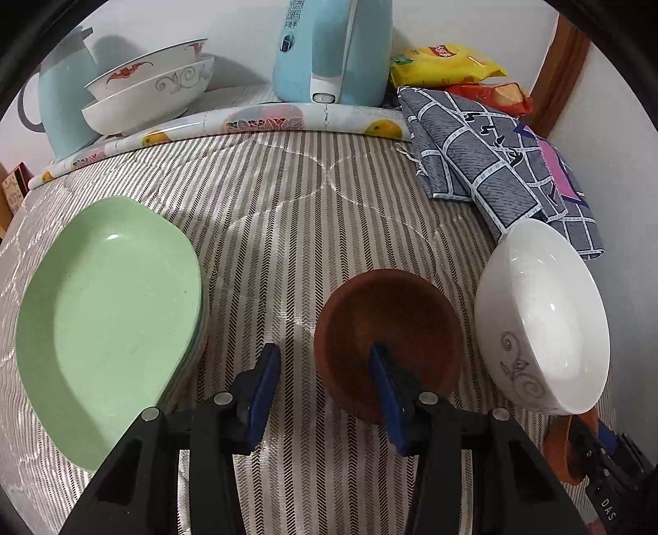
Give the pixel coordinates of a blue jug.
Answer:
(62, 111)

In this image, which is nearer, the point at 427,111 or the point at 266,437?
the point at 266,437

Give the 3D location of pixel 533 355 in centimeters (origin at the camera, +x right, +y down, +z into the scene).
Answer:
(8.6, 2.9, 7.5)

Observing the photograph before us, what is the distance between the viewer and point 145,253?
123 millimetres

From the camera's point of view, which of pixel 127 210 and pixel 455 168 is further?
pixel 455 168

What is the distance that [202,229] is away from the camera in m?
0.159

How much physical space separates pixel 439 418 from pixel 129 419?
14.4cm

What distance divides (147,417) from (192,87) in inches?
12.56

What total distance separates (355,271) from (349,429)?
0.300ft

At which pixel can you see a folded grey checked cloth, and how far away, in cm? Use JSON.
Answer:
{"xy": [494, 165], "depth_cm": 13.7}

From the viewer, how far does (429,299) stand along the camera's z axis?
4.61 inches

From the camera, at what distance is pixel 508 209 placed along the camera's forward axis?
132 millimetres

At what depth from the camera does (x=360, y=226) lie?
172mm

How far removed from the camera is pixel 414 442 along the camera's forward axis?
61 millimetres

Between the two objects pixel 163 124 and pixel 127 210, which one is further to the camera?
pixel 163 124

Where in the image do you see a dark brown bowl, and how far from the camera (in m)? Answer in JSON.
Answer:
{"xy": [391, 329], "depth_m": 0.124}

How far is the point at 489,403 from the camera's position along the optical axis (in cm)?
12.2

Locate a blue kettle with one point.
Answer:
[333, 50]

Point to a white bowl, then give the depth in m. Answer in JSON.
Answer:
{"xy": [539, 313], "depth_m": 0.085}

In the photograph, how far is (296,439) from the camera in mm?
108

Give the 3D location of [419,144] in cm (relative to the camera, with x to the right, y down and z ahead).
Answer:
(8.4, -12.7, 19.0)

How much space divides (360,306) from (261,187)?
12.6cm
